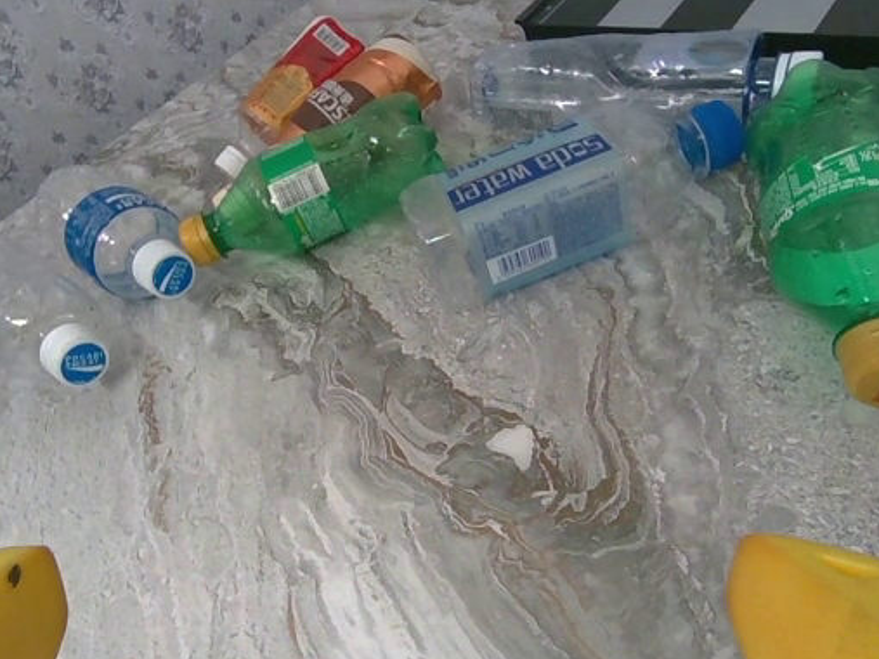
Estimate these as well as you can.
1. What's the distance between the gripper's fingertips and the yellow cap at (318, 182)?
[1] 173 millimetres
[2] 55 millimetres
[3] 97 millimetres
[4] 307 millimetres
4
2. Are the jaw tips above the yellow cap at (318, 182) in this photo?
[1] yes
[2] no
2
